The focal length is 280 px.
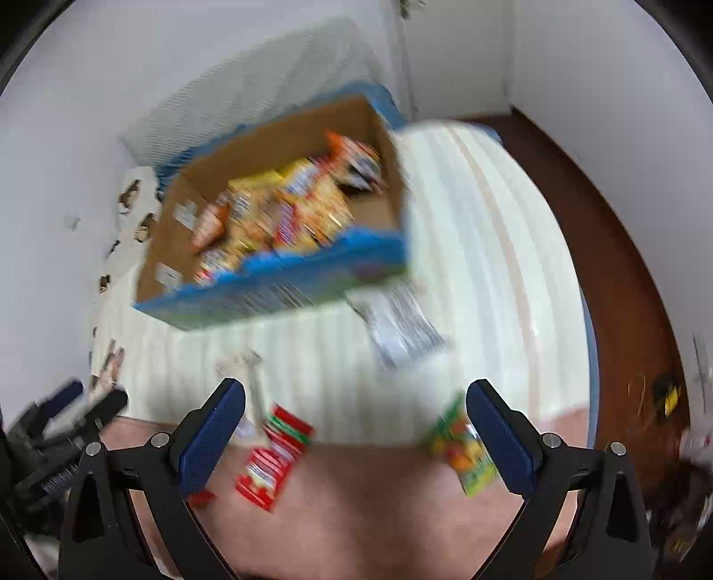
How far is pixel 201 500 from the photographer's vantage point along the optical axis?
0.881 feet

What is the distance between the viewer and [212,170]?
0.385 meters

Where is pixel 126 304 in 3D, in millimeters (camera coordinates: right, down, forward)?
(-454, 6, 413)

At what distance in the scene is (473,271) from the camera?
0.927ft

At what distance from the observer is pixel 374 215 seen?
335 mm

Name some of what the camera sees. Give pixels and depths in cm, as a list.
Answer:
- bed (468, 249): 29.3 cm

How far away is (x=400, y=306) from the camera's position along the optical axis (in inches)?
11.58

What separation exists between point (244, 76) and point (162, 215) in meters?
1.335

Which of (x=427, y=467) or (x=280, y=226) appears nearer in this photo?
(x=427, y=467)

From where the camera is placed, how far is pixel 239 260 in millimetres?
346

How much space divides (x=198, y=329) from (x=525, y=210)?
0.470 meters

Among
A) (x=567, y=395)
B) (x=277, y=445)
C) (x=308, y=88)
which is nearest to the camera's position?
(x=567, y=395)

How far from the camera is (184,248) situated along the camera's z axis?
14.26 inches

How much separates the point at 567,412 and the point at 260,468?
0.351 metres

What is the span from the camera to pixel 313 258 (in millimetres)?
235

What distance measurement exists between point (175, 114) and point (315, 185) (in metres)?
1.559

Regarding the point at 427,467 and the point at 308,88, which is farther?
the point at 308,88

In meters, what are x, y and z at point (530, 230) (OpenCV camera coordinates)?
(0.209, -0.085, 0.271)
